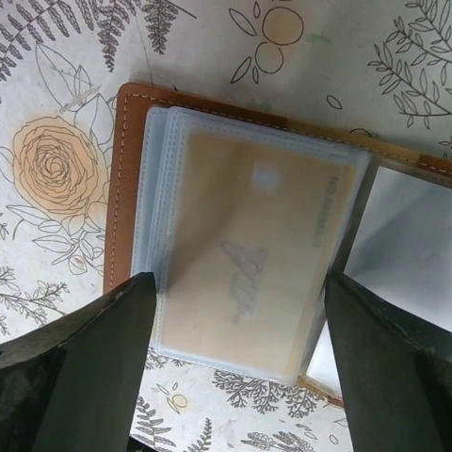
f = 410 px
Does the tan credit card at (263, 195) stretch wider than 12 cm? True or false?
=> false
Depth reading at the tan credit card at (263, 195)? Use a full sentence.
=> The camera sees the tan credit card at (263, 195) at a depth of 13.4 cm.
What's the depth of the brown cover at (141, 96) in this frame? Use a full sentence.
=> The brown cover at (141, 96) has a depth from the camera of 14.0 cm.
